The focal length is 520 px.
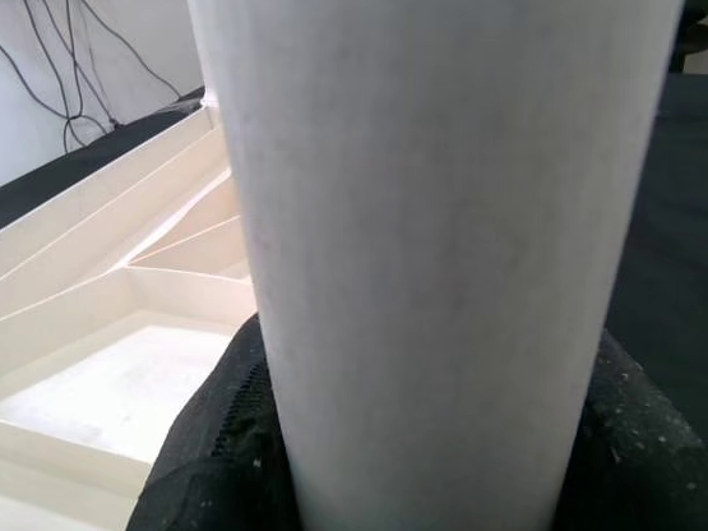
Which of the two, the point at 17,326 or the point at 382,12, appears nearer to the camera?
the point at 382,12

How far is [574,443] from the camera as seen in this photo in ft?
0.205

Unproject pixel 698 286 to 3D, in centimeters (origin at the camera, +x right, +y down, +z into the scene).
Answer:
(19.0, 1.2, 28.3)

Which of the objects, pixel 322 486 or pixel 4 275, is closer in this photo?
pixel 322 486

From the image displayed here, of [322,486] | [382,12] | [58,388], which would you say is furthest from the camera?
[58,388]

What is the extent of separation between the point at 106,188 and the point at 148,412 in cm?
20.2

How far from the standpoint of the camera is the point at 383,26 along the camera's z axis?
40 millimetres

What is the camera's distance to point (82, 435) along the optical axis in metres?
0.226

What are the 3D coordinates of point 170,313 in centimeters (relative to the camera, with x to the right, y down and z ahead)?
(-10.1, 2.6, 28.9)

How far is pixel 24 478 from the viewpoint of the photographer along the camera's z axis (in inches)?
8.13

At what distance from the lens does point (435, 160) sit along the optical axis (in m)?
0.046

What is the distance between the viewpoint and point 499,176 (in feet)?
0.153

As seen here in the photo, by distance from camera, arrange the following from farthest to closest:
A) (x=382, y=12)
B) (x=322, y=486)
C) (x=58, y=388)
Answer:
(x=58, y=388) → (x=322, y=486) → (x=382, y=12)

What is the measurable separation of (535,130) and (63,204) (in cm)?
36.4

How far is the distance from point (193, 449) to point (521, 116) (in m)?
0.051

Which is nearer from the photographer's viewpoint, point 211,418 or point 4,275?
point 211,418

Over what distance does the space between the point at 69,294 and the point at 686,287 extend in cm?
33.4

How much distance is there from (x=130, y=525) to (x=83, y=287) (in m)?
0.255

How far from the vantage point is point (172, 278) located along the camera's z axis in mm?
281

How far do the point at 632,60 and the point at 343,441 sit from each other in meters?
0.046

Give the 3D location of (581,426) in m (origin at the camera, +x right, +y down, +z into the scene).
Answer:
(0.027, 0.019, 0.062)

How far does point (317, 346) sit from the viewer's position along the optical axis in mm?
54

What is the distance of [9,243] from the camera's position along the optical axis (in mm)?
312
